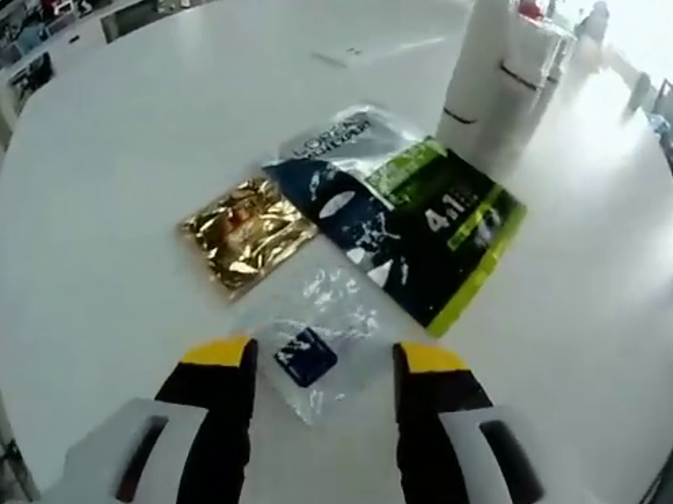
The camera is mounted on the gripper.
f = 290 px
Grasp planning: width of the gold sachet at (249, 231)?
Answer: 5.9 cm
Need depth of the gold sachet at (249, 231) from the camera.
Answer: 15.9 cm
